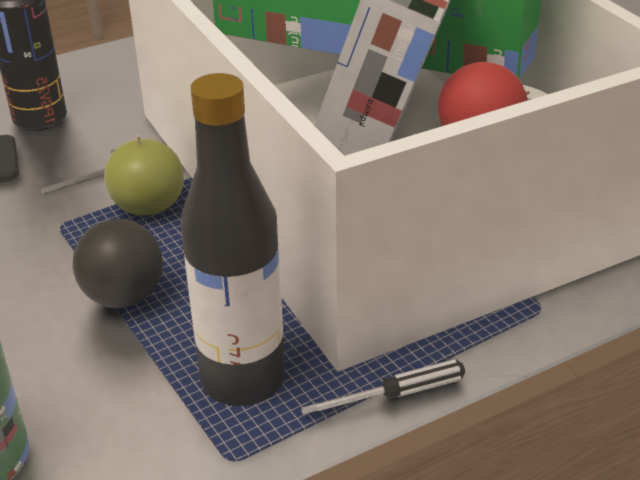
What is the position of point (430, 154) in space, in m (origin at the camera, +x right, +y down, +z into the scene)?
(0.070, -0.054, 0.647)

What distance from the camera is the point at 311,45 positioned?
34.63 inches

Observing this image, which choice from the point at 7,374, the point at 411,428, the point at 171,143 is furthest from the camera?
the point at 171,143

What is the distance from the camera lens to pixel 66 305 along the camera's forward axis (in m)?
0.785

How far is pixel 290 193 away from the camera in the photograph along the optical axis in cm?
69.9

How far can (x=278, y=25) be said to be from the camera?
0.883 metres

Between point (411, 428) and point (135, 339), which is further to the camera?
point (135, 339)

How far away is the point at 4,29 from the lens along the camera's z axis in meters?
0.919

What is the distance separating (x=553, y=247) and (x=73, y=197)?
0.417 metres

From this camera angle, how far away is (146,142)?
0.851 m

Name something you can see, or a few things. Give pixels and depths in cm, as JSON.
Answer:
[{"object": "ball", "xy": [117, 263], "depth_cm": 73.6}, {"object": "screwdriver", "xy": [402, 384], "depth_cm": 69.2}]

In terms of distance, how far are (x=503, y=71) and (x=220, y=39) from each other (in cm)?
20.9

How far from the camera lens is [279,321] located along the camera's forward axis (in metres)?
0.677

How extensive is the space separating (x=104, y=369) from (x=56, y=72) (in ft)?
1.182

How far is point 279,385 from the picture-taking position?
0.708 metres

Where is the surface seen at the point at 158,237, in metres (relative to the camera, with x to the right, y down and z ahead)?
(-0.134, -0.002, 0.848)

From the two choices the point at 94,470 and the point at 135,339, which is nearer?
the point at 94,470

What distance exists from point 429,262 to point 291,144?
12.7 centimetres
